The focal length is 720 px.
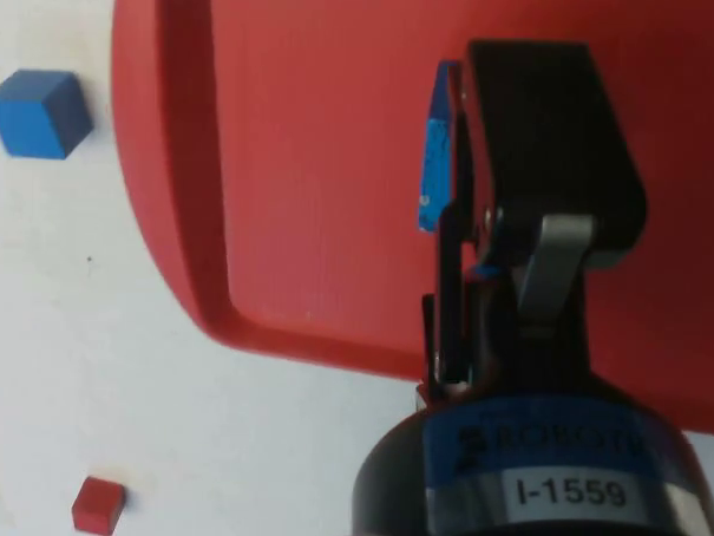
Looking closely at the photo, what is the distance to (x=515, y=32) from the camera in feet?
0.920

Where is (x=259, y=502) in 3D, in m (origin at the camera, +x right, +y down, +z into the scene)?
(-0.072, 0.172, 0.527)

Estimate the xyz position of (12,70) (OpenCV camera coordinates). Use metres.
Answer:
(-0.155, -0.089, 0.330)

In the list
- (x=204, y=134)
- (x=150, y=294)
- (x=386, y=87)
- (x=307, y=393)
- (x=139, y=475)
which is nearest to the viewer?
(x=386, y=87)

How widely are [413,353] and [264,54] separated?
0.594 ft

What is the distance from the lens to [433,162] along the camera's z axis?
0.268m

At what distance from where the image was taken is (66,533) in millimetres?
602

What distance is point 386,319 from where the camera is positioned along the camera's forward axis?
1.274 ft

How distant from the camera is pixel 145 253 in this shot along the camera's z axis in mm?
389

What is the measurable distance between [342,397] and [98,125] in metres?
0.208

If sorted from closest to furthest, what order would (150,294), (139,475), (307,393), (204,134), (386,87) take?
(386,87), (204,134), (150,294), (307,393), (139,475)

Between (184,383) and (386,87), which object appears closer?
(386,87)

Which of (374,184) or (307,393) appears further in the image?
(307,393)

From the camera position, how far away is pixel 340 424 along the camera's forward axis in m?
0.455

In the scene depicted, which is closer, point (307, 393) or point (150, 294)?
point (150, 294)

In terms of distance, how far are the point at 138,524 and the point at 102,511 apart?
2.39 inches

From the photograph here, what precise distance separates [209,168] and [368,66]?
0.295ft

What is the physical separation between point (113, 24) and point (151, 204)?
0.269 ft

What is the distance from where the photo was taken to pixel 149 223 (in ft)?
1.108

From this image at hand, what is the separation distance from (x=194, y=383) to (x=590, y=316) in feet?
0.796

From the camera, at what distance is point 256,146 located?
332 millimetres

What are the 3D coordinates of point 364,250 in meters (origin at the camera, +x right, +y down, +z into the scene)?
(0.004, -0.009, 0.361)

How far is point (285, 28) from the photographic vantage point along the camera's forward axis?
295 millimetres
